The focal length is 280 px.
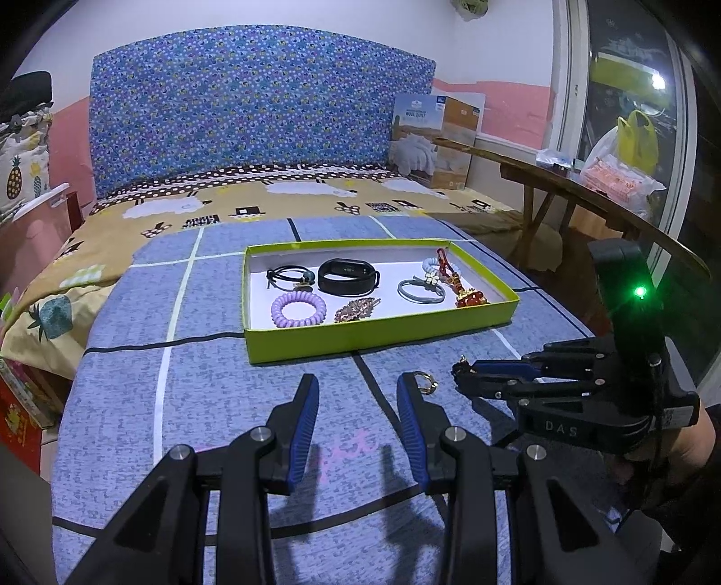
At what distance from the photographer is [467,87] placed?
121.0 centimetres

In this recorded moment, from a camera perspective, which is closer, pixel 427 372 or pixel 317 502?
pixel 317 502

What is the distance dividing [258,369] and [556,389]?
0.206 metres

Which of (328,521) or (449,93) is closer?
(328,521)

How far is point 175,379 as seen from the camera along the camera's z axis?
17.3 cm

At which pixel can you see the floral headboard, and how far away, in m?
(252, 108), 1.029 m

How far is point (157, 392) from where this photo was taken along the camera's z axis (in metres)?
0.159

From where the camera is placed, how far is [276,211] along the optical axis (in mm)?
727

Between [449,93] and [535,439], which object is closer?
[535,439]

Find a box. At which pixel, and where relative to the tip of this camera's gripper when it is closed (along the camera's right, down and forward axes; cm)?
(417, 128), offset (32.4, -99.2, 108.1)

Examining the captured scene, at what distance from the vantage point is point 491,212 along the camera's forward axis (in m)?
1.015

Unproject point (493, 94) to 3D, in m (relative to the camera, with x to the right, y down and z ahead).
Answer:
(0.790, -1.246, 1.092)

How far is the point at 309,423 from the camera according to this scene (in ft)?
0.324

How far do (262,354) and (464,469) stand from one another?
169mm

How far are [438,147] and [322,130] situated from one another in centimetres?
61.9

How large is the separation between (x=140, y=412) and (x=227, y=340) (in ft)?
0.324

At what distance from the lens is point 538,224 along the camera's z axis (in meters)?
0.806

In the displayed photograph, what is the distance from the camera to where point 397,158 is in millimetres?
1427

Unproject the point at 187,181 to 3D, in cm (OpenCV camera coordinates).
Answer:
(-77.1, -58.3, 99.3)
